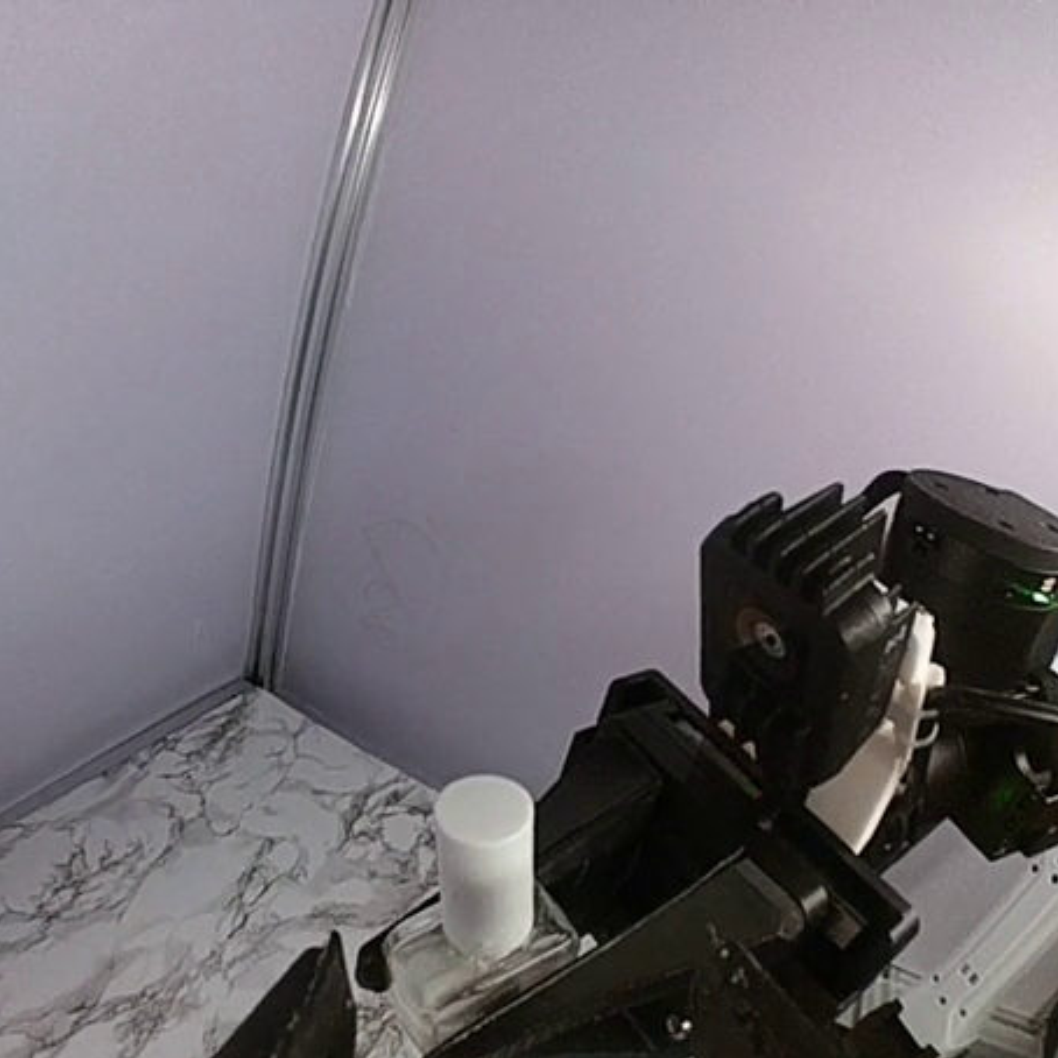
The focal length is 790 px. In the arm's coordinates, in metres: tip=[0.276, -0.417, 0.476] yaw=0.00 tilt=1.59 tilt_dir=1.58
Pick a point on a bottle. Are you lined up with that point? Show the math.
Bottle: at (485, 933)
Going straight down, the gripper lands: below the picture
Gap right in the picture ≈ 0.000 m
Gap up in the picture ≈ 0.028 m
Picture right, in the arm's axes = (cos(yaw), sin(yaw)) = (cos(0.00), sin(0.00)) = (1.000, 0.000)
Picture up, in the arm's axes = (-sin(yaw), cos(yaw)) = (0.000, 1.000)
Move = gap right · picture right + gap up · picture up = 0.000 · (1.000, 0.000) + 0.028 · (0.000, 1.000) = (0.000, 0.028) m
Goal = tip + move = (0.276, -0.417) + (0.000, 0.028) = (0.276, -0.389) m
Distance to move = √(0.000² + 0.028²) = 0.028 m
Lined up (within 0.02 m)? 0.028 ≥ 0.02, so no
